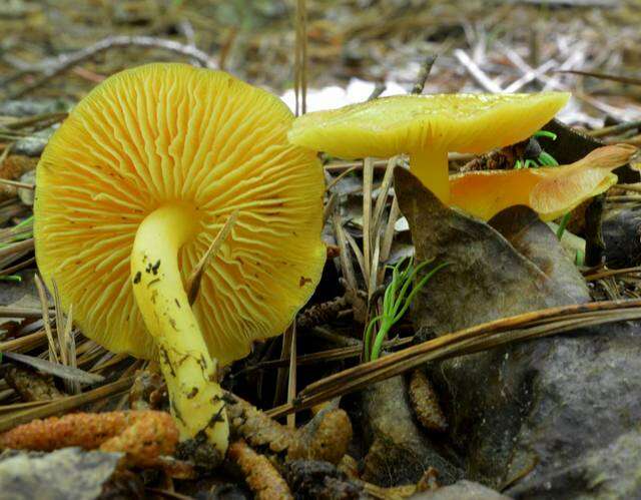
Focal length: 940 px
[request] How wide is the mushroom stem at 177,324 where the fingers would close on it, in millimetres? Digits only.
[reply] 8
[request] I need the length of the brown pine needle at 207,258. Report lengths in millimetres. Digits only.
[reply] 18
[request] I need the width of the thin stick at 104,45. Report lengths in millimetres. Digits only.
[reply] 4
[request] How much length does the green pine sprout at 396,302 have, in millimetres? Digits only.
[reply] 21
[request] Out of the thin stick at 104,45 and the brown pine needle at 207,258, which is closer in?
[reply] brown pine needle
